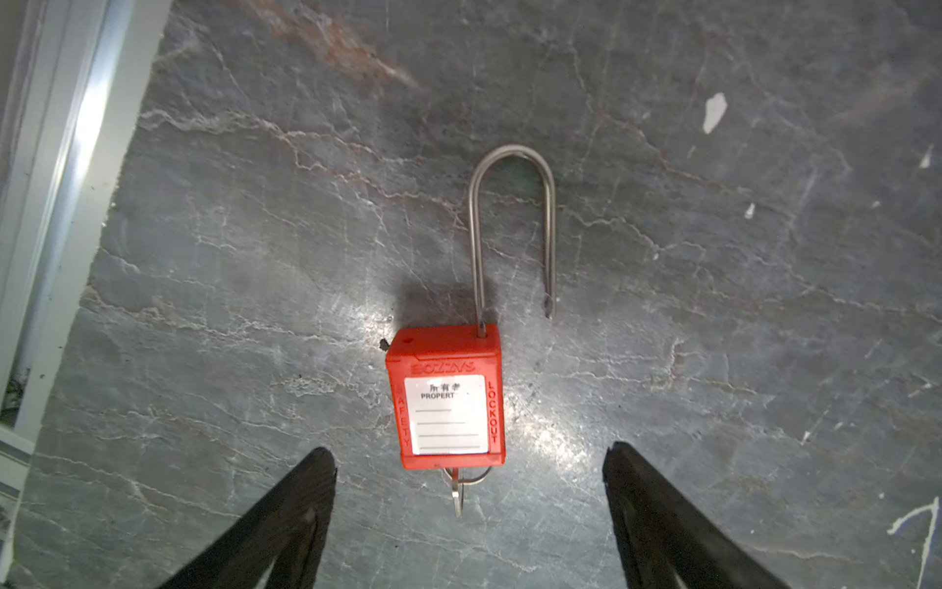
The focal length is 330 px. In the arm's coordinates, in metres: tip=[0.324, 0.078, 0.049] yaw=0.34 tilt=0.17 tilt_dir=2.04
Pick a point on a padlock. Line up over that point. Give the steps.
Padlock: at (443, 362)
Where the gripper would land: (468, 416)
Gap right in the image: about -0.009 m
Gap up in the image: about 0.020 m
Image right, in the arm's axes = (cos(yaw), sin(yaw)) = (cos(0.34), sin(0.34)) = (0.943, 0.333)
Image up, in the arm's axes = (-sin(yaw), cos(yaw)) = (-0.333, 0.943)
Move = gap right * image right + gap up * image up = -0.009 * (0.943, 0.333) + 0.020 * (-0.333, 0.943) = (-0.015, 0.016) m
Goal = tip + move = (0.324, 0.078) + (-0.015, 0.016) = (0.309, 0.094) m
Length of the move = sqrt((-0.015)^2 + 0.016^2) = 0.022 m
Lined up before the move (within 0.02 m)? 0.022 >= 0.02, so no
